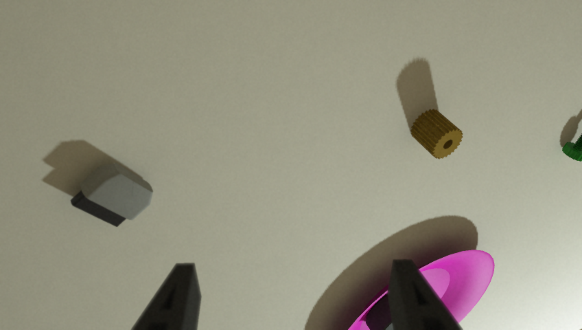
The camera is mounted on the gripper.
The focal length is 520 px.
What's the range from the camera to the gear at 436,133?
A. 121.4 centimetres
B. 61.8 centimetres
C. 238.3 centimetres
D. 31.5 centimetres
D.
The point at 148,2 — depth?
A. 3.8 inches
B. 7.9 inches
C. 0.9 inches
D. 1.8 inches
B.
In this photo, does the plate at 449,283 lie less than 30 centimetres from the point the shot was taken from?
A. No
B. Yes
A.
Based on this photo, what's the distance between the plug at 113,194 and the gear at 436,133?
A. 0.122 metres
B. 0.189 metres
B.
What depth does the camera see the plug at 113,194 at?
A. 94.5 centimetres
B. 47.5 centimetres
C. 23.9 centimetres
C.
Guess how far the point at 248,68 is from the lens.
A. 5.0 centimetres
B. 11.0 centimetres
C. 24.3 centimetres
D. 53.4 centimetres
C.
